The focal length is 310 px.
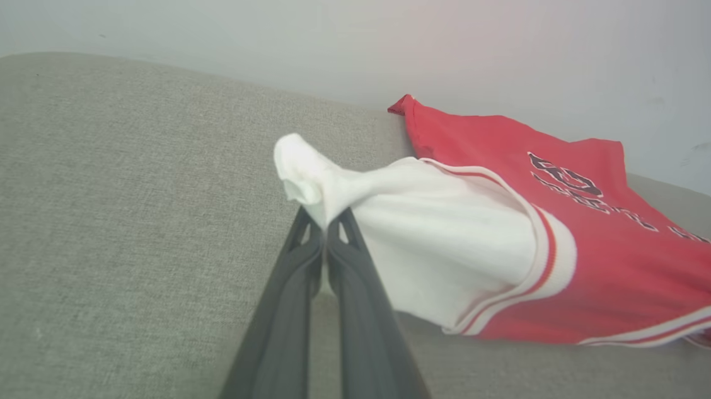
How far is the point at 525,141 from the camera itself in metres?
0.387

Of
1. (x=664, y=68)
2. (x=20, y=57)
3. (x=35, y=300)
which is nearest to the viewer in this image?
(x=35, y=300)

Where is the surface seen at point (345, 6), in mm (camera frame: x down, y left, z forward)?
(-263, 13, 405)

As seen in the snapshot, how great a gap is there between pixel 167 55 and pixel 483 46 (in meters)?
0.476

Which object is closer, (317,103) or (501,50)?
(317,103)

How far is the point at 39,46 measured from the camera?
1.356 ft

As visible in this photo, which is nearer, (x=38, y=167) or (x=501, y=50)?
(x=38, y=167)

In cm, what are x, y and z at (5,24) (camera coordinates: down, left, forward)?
(-26.0, 52.0, 38.6)

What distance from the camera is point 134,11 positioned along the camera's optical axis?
390 mm

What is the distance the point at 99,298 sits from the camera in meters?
0.147

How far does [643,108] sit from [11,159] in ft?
2.751

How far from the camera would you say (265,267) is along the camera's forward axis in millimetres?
184

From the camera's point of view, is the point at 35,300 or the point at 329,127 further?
the point at 329,127

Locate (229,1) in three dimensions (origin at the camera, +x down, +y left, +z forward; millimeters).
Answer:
(-268, 169, 390)

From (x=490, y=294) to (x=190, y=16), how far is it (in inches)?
19.23

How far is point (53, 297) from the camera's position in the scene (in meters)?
0.141

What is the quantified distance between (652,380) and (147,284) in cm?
32.6

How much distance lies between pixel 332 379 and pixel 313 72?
43.0cm

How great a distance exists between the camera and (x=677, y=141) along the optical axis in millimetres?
614

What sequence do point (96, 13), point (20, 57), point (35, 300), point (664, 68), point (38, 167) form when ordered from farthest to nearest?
point (664, 68), point (96, 13), point (20, 57), point (38, 167), point (35, 300)

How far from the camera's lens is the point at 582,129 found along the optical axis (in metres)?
0.582

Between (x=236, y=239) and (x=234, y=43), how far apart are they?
36.7cm

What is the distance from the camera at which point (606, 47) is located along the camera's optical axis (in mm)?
467
